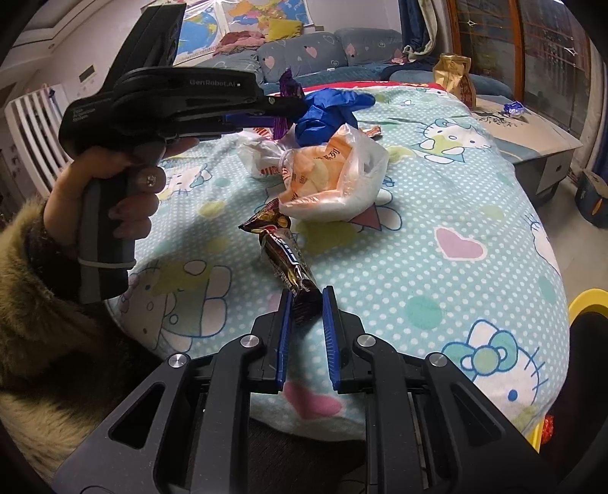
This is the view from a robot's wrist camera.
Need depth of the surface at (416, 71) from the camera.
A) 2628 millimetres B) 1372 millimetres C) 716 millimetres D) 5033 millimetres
B

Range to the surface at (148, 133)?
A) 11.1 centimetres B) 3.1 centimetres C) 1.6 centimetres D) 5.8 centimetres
A

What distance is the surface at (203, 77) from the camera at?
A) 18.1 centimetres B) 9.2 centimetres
B

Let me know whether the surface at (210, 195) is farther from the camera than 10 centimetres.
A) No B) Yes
B

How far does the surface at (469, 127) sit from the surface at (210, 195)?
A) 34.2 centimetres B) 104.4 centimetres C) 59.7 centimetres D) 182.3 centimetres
A

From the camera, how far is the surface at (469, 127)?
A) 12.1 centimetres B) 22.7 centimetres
B

